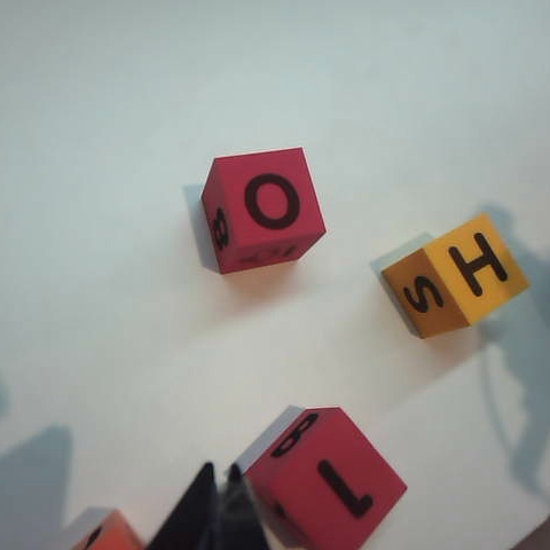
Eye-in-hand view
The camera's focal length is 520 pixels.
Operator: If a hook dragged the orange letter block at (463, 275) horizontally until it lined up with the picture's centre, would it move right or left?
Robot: left
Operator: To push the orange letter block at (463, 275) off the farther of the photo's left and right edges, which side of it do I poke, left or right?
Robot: right
